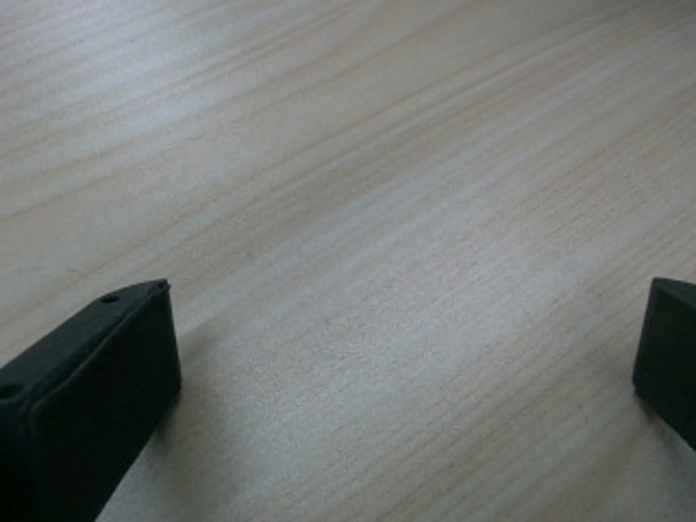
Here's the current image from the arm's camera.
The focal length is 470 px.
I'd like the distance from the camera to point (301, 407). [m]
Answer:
Point (301, 407) sits about 0.102 m away.
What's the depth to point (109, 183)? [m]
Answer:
Maybe 0.132 m.
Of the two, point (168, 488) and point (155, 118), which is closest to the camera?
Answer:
Going with point (168, 488).
